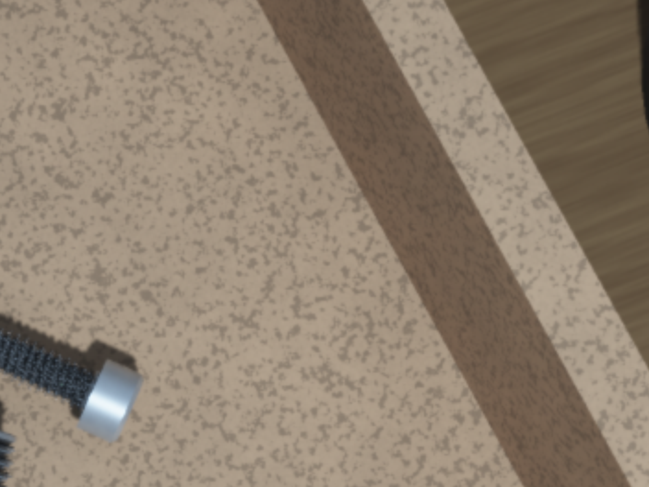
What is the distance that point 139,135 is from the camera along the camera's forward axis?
0.54 m

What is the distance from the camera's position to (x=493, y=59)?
55.3 cm

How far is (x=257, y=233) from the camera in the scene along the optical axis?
1.755 feet

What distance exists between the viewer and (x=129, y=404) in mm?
509

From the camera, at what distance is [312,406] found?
0.53 meters

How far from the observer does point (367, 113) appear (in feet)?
1.66

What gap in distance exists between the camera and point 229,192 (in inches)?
21.09

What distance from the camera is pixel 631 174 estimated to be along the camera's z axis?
1.814 ft

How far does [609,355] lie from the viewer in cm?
46.7

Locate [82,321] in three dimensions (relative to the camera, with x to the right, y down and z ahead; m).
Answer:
(-0.051, 0.016, 0.526)
